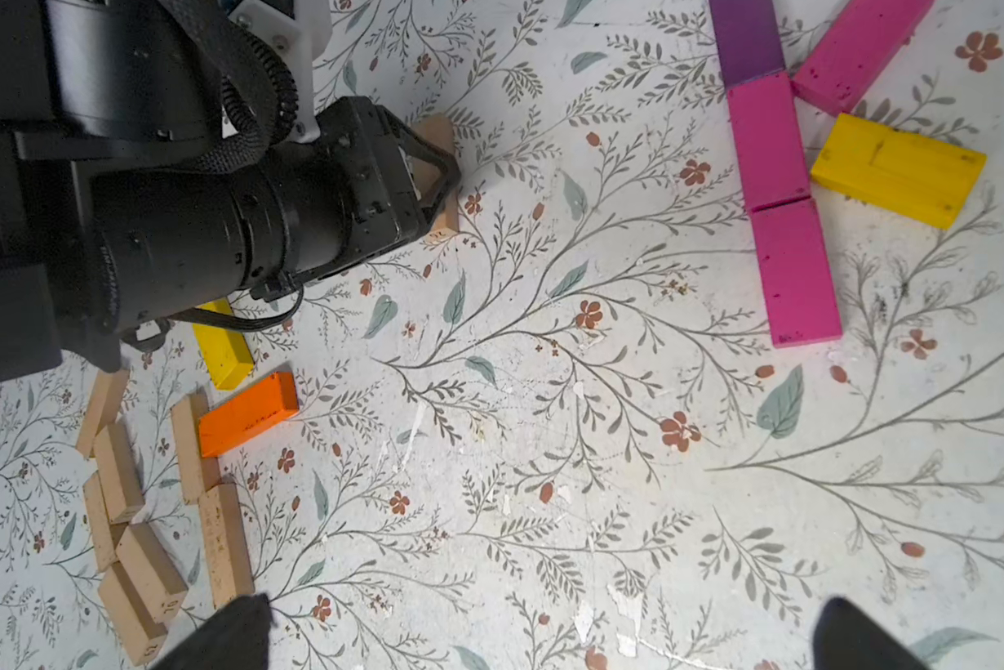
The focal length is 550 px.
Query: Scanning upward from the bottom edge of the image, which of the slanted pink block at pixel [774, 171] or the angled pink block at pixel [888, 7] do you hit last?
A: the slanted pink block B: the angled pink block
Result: B
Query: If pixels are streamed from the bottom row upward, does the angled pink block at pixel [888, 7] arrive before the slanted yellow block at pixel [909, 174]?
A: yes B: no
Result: B
